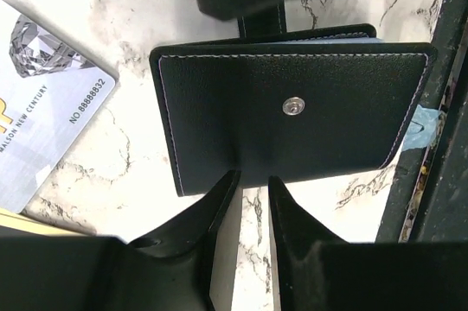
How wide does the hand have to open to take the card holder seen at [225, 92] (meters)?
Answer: 0.068 m.
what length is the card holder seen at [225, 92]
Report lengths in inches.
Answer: 4.1 in.
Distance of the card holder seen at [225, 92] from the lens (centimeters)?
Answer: 12.6 cm.
